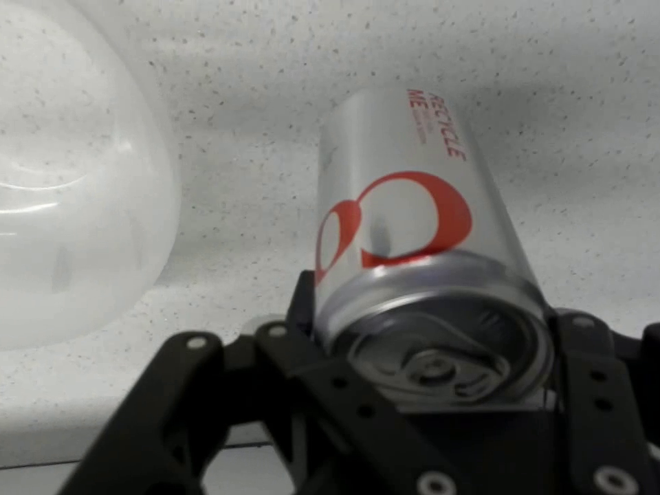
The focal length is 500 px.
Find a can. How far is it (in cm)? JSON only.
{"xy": [433, 311], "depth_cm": 11.9}
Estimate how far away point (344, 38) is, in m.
0.27
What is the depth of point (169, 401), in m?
0.10
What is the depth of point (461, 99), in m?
0.29
